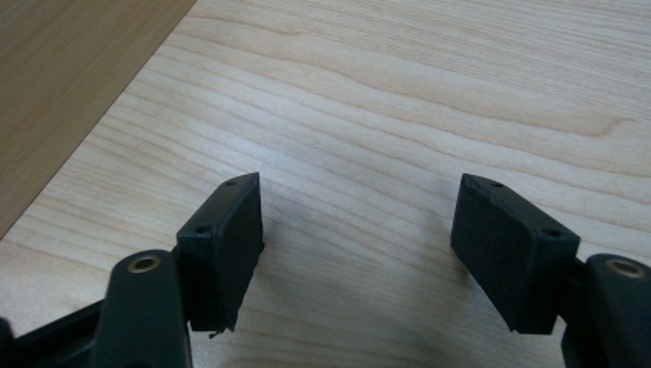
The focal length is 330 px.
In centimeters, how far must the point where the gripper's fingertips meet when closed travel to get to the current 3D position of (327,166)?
1.6

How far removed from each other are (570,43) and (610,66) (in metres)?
0.018

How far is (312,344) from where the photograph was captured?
9.3cm

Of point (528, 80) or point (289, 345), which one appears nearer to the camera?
point (289, 345)

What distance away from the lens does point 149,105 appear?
0.423 ft

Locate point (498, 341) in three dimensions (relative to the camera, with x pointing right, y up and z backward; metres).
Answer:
(0.049, -0.044, -0.093)

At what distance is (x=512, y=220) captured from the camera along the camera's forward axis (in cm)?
6.8

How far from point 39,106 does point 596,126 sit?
19.3 centimetres

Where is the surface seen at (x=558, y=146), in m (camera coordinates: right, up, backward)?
(0.084, 0.013, -0.120)

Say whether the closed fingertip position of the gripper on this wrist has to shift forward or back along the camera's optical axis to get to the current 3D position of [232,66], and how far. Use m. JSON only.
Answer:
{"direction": "forward", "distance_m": 0.025}

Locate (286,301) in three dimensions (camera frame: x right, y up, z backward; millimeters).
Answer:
(-11, -35, -98)

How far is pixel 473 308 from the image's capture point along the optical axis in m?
0.097

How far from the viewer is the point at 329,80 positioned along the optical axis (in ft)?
0.439

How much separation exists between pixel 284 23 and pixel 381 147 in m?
0.075

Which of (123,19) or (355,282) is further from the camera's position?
(123,19)

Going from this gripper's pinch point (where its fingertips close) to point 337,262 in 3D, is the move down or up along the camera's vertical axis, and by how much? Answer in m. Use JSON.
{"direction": "down", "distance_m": 0.018}

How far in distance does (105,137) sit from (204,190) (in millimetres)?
46

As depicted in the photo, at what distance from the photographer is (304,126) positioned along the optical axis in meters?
0.124

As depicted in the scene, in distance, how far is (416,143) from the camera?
121 mm

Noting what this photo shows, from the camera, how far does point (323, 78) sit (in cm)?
13.4

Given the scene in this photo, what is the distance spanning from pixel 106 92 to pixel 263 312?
0.101m

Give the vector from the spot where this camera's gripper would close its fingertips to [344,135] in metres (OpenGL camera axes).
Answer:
(-0.002, 0.024, -0.010)

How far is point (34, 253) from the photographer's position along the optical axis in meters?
0.104

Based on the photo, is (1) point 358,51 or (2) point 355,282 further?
(1) point 358,51

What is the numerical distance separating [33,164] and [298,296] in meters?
0.097
